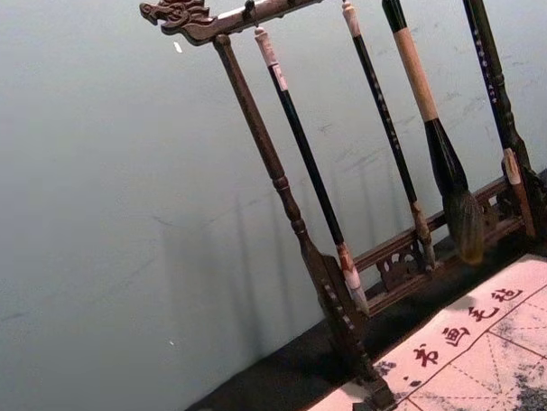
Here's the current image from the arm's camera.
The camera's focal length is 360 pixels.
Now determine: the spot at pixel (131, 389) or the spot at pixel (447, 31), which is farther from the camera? The spot at pixel (447, 31).
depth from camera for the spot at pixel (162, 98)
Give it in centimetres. 34.7cm.
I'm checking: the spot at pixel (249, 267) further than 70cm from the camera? No.
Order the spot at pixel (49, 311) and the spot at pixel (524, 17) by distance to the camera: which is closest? The spot at pixel (49, 311).
